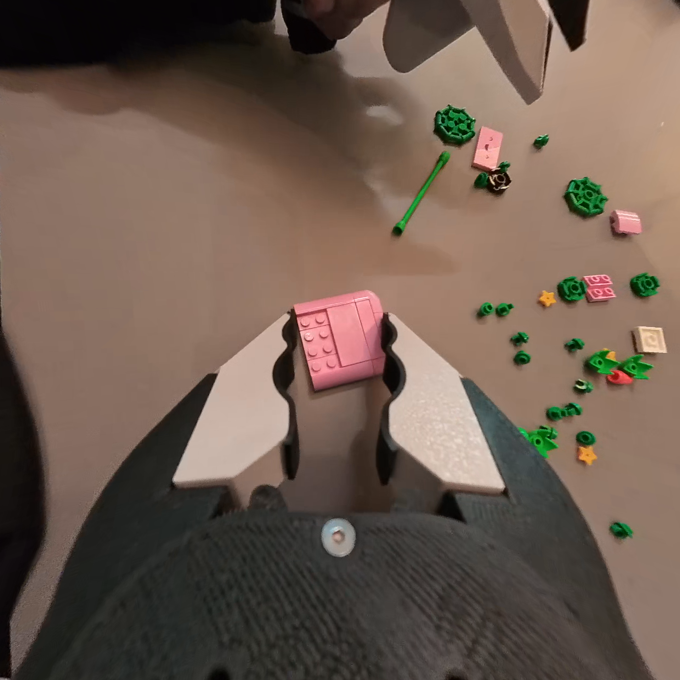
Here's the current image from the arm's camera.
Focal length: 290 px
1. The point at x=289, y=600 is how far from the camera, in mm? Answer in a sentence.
The distance between the camera and the point at x=289, y=600 comes out to 43 millimeters.
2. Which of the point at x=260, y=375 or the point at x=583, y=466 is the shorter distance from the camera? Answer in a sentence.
Of the point at x=260, y=375 and the point at x=583, y=466, the lower depth value goes to the point at x=260, y=375.
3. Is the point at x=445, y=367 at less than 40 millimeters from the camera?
No
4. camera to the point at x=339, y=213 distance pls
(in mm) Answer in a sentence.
The photo places the point at x=339, y=213 at a depth of 174 millimeters.
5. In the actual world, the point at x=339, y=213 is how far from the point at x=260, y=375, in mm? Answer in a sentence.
The actual distance between the point at x=339, y=213 and the point at x=260, y=375 is close to 124 millimeters.
